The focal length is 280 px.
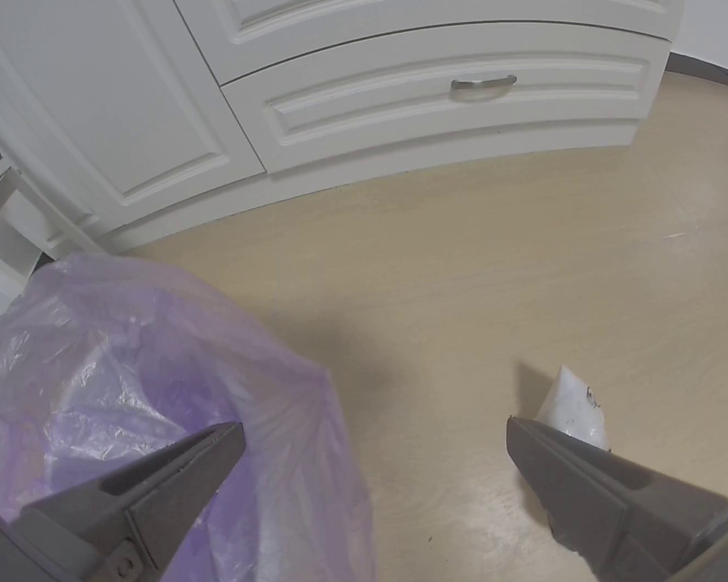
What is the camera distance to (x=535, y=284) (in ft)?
1.21

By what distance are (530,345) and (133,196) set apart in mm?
778

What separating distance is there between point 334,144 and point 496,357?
422 mm

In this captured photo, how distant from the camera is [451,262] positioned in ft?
1.38

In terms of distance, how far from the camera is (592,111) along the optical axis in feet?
1.28

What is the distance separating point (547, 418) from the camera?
0.801ft

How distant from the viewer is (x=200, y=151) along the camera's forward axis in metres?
0.44

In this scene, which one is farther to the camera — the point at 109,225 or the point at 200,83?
the point at 109,225

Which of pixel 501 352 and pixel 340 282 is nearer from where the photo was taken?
pixel 501 352

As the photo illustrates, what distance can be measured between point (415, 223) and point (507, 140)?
0.26 m

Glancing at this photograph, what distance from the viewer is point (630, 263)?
1.129 ft

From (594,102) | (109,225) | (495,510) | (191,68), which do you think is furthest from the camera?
(109,225)

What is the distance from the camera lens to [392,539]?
0.26 m

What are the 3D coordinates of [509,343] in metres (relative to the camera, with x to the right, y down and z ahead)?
(0.186, 0.069, 0.340)

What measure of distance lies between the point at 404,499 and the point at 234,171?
58.2cm

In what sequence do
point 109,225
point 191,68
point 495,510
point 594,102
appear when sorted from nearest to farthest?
point 495,510 < point 191,68 < point 594,102 < point 109,225

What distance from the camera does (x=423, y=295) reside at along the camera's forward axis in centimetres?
40.2

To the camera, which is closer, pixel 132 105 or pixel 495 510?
pixel 495 510

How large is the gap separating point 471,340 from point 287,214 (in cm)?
41.6

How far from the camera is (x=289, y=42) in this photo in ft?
1.01

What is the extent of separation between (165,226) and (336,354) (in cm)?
54.2

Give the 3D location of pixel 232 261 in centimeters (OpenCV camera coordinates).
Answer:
(-25.5, -5.6, 52.6)

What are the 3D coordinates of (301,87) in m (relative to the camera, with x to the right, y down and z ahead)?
(-0.096, -0.305, 0.368)
